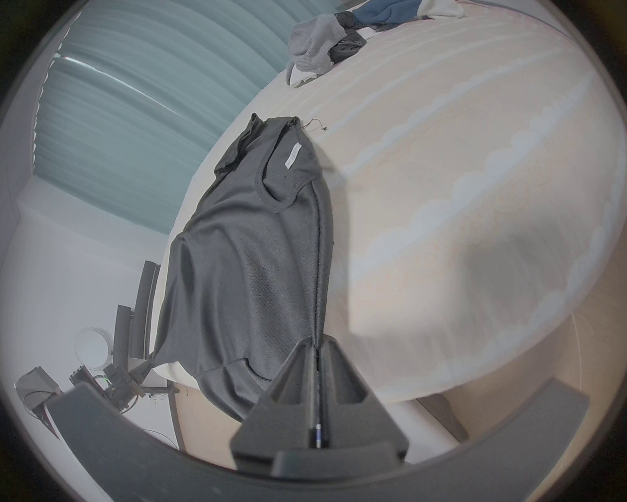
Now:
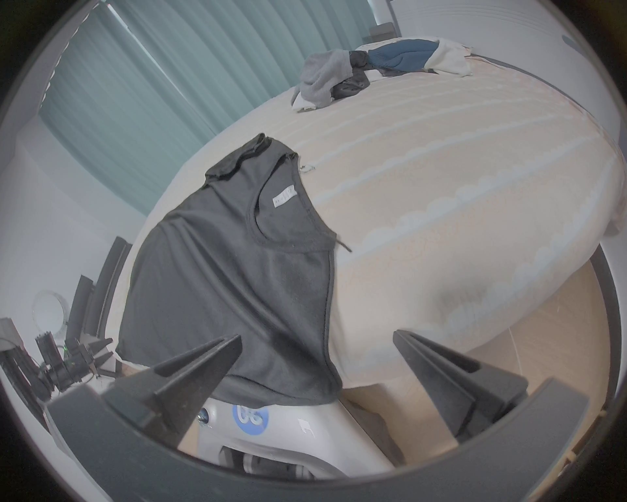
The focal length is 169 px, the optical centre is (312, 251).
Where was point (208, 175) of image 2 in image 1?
[216, 171]
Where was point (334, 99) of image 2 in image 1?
[334, 63]
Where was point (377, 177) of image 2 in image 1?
[428, 116]
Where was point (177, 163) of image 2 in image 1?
[187, 176]
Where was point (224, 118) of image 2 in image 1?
[220, 122]
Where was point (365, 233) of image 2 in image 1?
[444, 180]
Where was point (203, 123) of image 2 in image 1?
[202, 131]
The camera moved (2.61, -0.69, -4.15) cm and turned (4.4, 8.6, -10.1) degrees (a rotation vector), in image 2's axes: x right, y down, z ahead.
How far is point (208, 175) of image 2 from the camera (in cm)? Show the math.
Same point in image 1: (216, 171)
Lens distortion: too large to triangulate
Depth by eye ≈ 31.6 cm
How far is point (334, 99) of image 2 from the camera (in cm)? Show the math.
Same point in image 1: (334, 63)
Lens distortion: too large to triangulate
Depth by eye ≈ 32.8 cm
